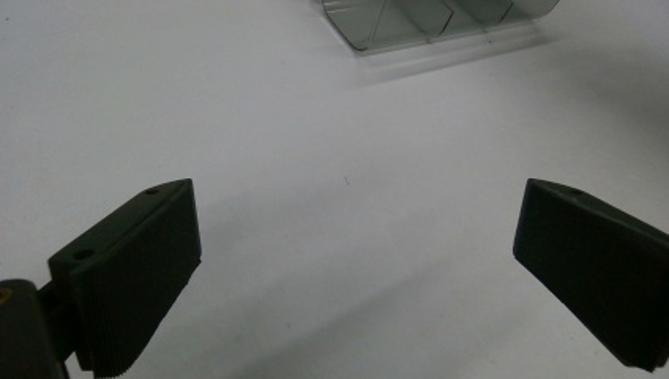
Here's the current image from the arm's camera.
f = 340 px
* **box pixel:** x=411, y=19
